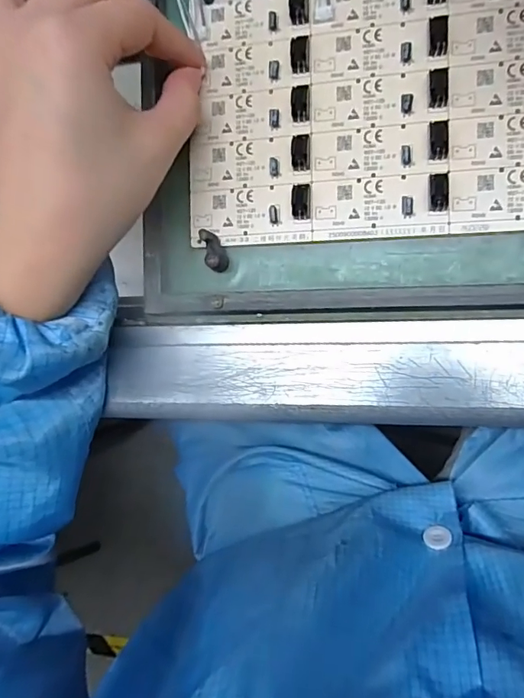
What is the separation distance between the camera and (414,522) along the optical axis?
0.35m

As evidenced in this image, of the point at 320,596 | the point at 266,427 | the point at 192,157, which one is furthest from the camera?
the point at 266,427

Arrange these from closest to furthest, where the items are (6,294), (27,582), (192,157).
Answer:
(6,294) < (192,157) < (27,582)

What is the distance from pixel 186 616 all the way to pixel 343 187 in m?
0.28

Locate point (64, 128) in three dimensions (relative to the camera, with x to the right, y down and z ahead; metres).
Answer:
(-0.073, -0.083, 0.180)

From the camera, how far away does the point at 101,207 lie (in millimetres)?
197

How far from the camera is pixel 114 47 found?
186 mm

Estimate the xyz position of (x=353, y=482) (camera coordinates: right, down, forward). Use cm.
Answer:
(8.9, 12.8, 44.5)

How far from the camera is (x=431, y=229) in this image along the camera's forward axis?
21.5 centimetres

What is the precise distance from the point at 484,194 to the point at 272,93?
0.380ft

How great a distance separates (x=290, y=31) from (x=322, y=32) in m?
0.02

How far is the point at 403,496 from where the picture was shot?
0.37 meters

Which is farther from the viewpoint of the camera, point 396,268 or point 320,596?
point 320,596

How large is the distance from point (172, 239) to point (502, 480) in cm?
32.7

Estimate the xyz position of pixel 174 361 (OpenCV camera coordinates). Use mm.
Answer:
(-44, 6, 247)

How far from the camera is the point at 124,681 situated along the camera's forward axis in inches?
9.95

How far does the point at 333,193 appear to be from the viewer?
22.7 cm

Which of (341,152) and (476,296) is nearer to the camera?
(476,296)

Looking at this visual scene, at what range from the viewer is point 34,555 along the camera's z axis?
29.5cm

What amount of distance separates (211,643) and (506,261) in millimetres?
262

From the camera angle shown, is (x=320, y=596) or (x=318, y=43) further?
(x=320, y=596)

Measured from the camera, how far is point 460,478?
398mm
